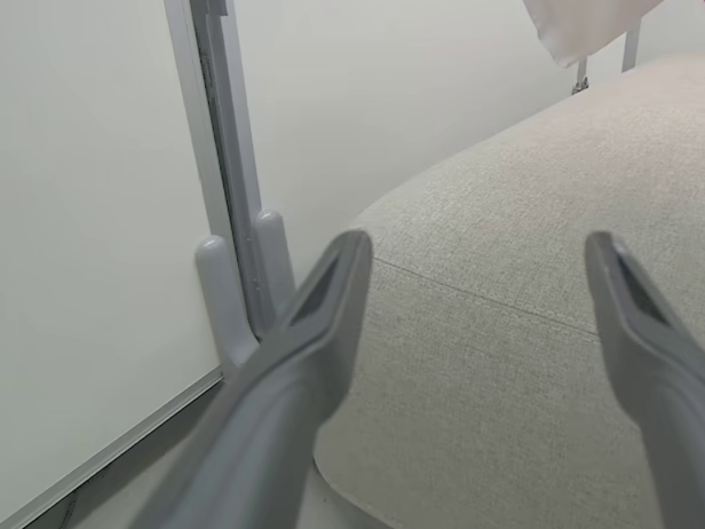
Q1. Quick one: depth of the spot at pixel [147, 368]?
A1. 66.1 cm

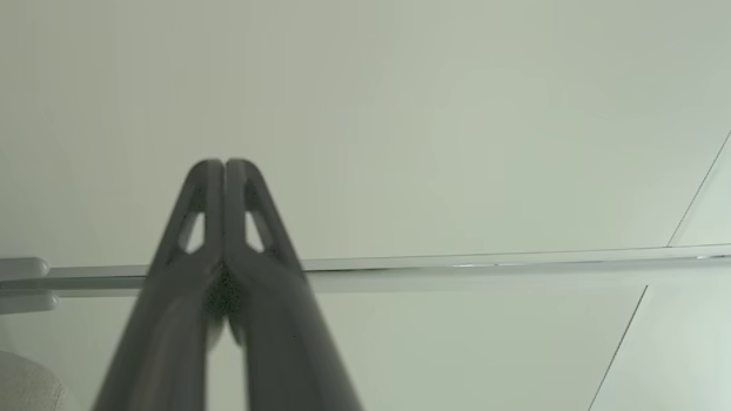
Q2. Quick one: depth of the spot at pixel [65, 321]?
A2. 94.6 cm

